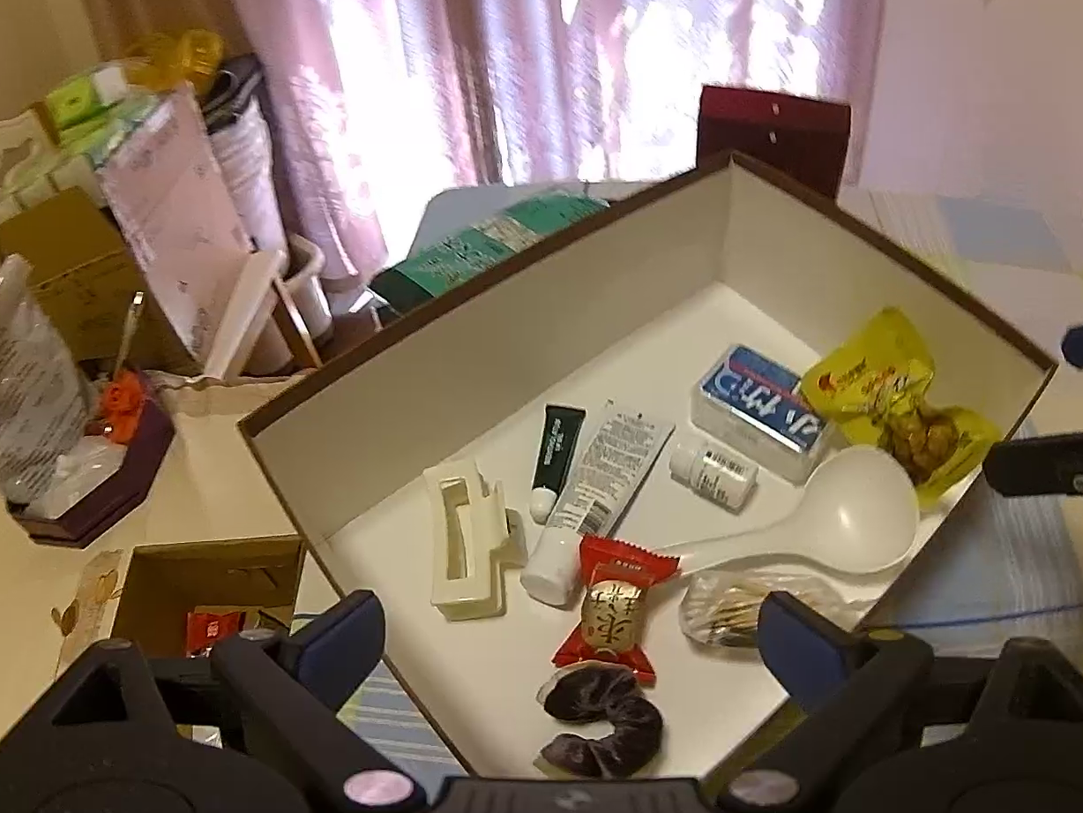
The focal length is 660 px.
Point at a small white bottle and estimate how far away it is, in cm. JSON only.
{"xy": [701, 464], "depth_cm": 35.6}
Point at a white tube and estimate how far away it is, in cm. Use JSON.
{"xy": [623, 448], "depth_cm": 38.0}
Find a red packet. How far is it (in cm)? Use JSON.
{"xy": [618, 572], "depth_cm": 31.3}
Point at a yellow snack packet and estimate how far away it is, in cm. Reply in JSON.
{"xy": [873, 385], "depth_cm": 33.8}
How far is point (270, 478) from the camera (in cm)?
26.3
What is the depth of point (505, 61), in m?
1.219
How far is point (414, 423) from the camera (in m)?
0.355
